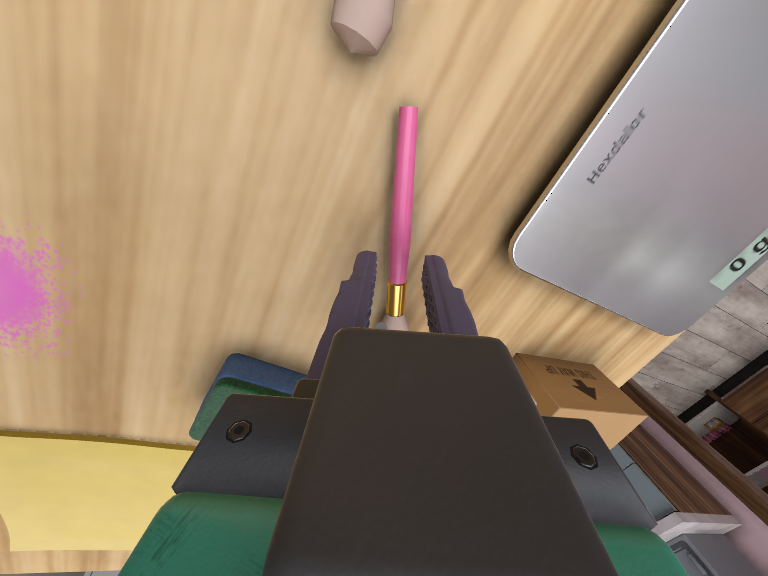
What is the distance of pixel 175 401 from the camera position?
22.8 centimetres

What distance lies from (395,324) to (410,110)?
0.128 meters

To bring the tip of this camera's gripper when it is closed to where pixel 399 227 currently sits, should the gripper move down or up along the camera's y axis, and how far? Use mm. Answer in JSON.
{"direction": "up", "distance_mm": 23}

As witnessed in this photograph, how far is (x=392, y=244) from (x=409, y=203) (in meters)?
0.026

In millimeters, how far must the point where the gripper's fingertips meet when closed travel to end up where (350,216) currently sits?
44

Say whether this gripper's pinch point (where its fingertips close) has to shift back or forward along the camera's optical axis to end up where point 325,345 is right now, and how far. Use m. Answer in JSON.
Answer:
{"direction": "back", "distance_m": 0.076}

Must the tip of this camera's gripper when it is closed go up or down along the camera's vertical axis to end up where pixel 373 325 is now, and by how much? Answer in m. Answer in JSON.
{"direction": "down", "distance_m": 0.042}

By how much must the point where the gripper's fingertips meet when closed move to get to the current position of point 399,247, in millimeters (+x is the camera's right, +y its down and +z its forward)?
(0, -12, 5)

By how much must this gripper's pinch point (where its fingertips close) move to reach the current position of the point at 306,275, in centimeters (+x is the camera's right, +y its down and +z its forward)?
(-6.2, 0.5, 2.2)

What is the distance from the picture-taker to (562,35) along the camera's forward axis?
145mm

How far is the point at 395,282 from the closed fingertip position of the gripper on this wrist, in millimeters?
20

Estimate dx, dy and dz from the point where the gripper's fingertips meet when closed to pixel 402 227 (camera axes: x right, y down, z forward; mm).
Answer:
(2, -23, 0)

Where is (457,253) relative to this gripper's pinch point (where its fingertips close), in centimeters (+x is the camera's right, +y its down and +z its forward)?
(4.3, -1.1, 3.2)

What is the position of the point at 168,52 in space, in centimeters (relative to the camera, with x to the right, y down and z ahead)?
(-9.6, -10.5, 12.5)

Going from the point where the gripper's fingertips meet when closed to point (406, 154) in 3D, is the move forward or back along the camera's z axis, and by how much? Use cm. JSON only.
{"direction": "back", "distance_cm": 1.8}

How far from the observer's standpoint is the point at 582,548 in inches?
0.99

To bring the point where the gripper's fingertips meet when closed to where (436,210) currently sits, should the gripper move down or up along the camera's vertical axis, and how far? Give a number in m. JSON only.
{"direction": "up", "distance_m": 0.037}

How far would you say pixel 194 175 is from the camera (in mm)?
151

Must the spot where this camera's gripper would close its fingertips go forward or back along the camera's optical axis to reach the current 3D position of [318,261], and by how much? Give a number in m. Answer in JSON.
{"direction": "forward", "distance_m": 0.019}
